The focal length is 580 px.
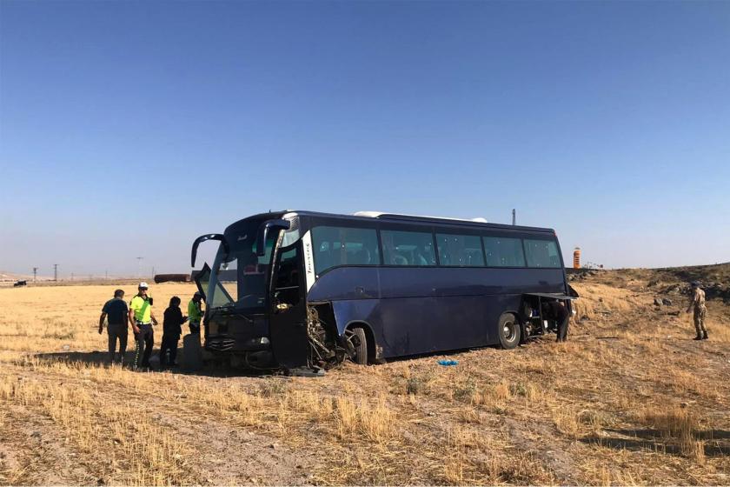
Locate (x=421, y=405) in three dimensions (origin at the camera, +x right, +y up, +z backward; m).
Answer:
(0.86, -2.48, -8.80)

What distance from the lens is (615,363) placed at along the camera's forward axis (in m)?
13.5

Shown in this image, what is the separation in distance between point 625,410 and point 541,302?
10.4 metres

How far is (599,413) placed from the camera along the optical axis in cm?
838

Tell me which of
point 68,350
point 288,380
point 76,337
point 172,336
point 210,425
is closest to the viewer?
point 210,425

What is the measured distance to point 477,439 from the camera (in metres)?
6.66

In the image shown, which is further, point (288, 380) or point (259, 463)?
point (288, 380)

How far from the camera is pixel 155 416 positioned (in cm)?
752

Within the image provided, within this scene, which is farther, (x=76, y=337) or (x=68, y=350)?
(x=76, y=337)

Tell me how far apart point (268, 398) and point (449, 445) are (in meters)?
3.59

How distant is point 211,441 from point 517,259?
1313 cm

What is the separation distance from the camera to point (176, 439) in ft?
21.1

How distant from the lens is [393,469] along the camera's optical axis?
5.73 metres

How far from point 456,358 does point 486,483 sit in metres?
9.50

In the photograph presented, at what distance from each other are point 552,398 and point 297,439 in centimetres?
473

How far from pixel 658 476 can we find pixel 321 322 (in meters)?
7.49

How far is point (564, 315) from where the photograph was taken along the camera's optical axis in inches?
739

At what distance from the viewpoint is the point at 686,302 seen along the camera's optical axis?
111 feet

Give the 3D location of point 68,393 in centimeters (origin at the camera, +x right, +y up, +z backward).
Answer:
(-448, -226, -868)

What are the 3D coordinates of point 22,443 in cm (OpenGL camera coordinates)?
(-368, -215, -617)

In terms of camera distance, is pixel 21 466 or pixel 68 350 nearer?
pixel 21 466

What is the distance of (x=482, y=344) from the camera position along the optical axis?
16203 millimetres

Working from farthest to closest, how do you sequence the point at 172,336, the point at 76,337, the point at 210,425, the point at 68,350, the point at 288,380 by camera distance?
1. the point at 76,337
2. the point at 68,350
3. the point at 172,336
4. the point at 288,380
5. the point at 210,425
